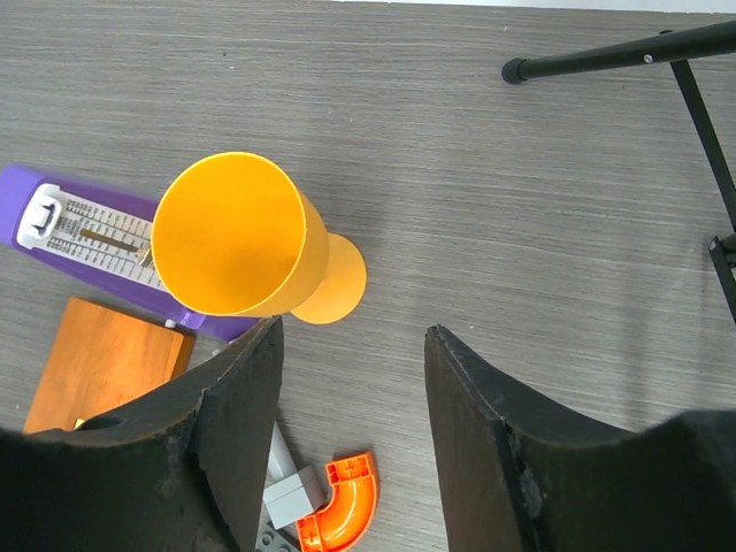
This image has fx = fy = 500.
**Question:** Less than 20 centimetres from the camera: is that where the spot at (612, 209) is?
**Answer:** no

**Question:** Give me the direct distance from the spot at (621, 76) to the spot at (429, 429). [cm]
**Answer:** About 30.8 centimetres.

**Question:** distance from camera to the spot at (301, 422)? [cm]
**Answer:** Close to 39.0 centimetres.

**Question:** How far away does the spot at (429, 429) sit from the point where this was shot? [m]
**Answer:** The camera is 0.370 metres from the spot at (429, 429).

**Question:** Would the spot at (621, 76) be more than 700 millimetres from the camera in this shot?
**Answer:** no

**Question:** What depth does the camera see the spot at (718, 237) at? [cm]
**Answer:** It's about 35.3 centimetres away.

